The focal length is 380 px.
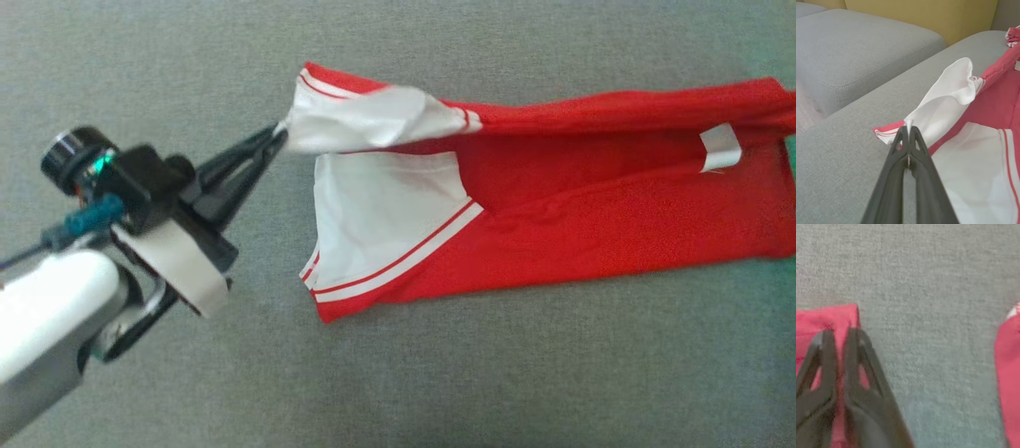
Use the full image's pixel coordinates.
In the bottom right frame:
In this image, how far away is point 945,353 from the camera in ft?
0.549

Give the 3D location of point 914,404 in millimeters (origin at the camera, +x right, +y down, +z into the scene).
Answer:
(2, 27, 156)

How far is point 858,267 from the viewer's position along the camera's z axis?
186 mm

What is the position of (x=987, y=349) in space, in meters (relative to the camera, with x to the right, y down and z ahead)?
(0.033, 0.005, 0.171)

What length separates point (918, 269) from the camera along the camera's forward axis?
18.8 centimetres

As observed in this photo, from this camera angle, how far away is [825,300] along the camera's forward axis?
0.174 metres

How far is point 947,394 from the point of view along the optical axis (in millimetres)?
159

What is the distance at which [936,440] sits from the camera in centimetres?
15.1

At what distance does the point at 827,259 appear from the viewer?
187 millimetres

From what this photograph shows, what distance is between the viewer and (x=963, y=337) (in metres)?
0.172

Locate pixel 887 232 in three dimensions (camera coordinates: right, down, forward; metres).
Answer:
(-0.011, -0.055, 0.199)

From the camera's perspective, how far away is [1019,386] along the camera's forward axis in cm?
15.8
